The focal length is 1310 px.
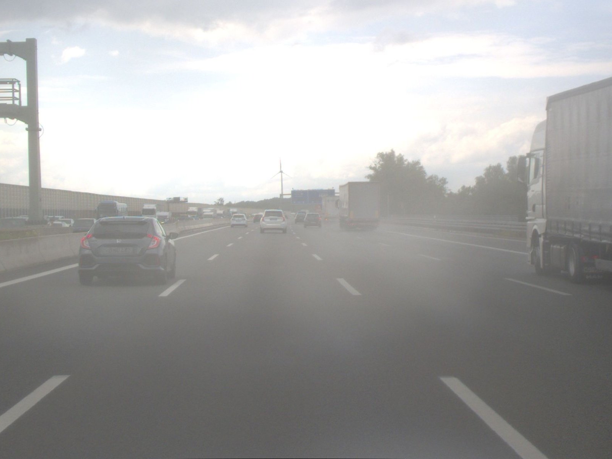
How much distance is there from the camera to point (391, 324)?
686 inches

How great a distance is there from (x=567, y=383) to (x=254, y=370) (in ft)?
9.53

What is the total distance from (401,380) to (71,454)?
4.29 metres

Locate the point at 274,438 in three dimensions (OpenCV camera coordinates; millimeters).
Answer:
(-214, 1391, 8765)

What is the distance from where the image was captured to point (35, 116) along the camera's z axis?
51.2 meters

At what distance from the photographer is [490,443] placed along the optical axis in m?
8.59

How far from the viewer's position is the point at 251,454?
8167 mm

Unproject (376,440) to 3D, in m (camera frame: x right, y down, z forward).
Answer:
(0.47, 1.39, 8.73)

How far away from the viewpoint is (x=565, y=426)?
930cm

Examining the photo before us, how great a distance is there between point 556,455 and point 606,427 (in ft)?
4.57

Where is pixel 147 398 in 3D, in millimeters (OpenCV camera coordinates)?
(-1270, 1345, 10475)

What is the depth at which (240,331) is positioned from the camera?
53.9 ft

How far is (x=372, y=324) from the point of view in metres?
17.5

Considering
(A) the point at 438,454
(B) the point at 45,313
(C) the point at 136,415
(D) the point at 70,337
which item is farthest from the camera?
(B) the point at 45,313

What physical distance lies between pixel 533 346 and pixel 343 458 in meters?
7.16

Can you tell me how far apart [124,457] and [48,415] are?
193 cm

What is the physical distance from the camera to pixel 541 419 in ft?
31.7

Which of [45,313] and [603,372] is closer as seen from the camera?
[603,372]

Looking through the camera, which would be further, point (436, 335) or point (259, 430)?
point (436, 335)

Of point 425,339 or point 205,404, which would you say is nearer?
point 205,404

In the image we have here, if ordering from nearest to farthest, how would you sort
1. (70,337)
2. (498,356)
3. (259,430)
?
(259,430) < (498,356) < (70,337)

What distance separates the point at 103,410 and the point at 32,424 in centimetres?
72

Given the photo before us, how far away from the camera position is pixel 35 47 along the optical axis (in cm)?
5119
